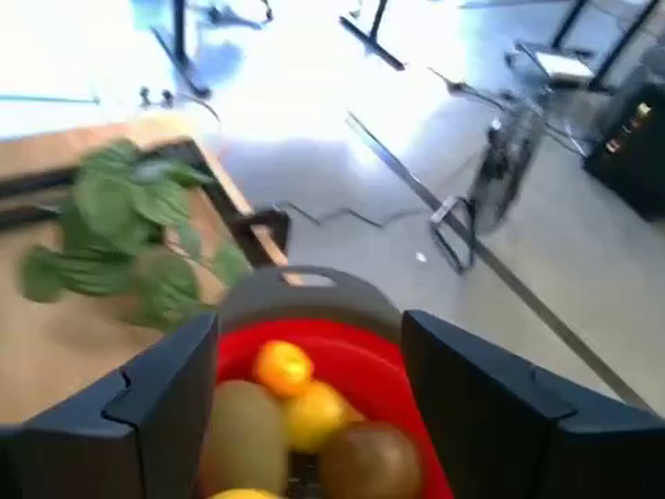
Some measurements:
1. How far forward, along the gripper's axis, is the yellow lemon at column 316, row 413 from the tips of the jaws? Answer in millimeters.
105
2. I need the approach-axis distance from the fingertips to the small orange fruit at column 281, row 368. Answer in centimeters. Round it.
11
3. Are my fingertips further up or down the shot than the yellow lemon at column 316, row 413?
up
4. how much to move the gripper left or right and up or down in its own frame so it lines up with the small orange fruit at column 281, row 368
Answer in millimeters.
left by 7; down by 90
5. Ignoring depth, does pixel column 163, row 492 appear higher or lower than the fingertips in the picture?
lower
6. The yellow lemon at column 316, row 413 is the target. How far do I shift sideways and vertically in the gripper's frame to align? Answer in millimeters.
right by 12; down by 116
